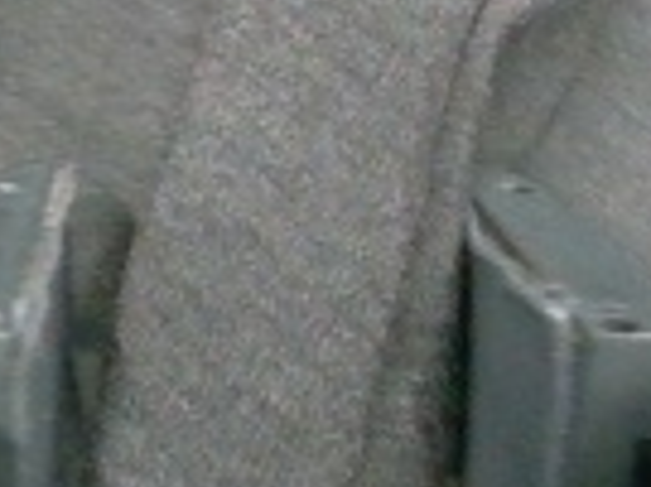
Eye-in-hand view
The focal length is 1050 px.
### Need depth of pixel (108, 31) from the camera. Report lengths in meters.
0.110 meters.

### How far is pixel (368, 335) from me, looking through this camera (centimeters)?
9.1 centimeters.

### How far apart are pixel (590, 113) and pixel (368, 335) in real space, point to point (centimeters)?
3.3 centimeters.

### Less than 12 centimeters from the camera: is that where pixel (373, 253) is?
Yep.

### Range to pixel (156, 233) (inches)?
3.7 inches.

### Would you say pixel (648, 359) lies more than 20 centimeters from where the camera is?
Nope.

